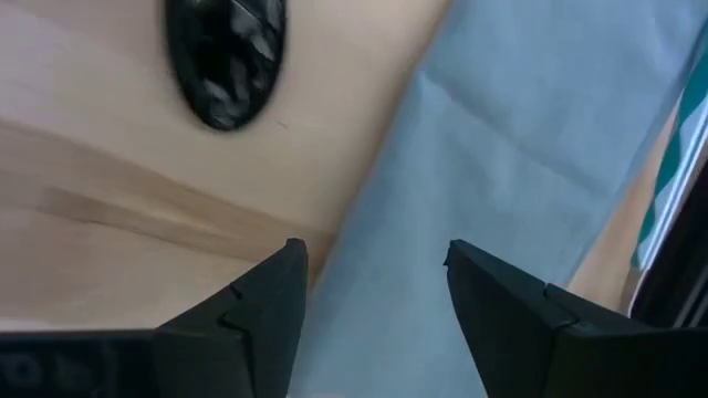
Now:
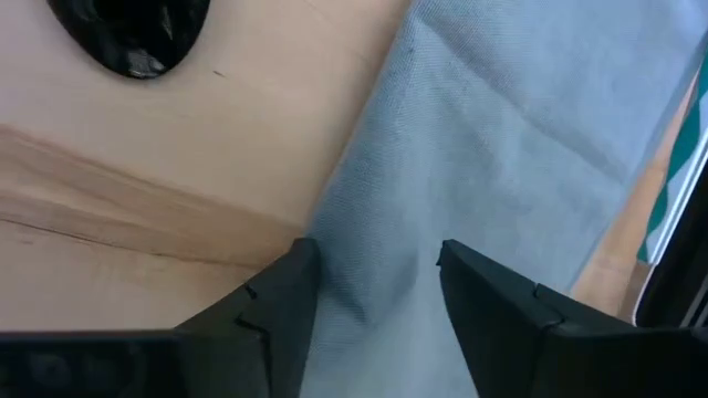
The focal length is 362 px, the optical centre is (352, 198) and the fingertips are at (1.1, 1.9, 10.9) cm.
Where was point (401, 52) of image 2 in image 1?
[411, 100]
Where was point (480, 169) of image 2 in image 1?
[479, 188]
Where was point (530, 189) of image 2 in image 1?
[523, 204]
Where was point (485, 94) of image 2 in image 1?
[481, 130]
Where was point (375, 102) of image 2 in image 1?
[391, 138]
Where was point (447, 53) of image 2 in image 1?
[448, 99]
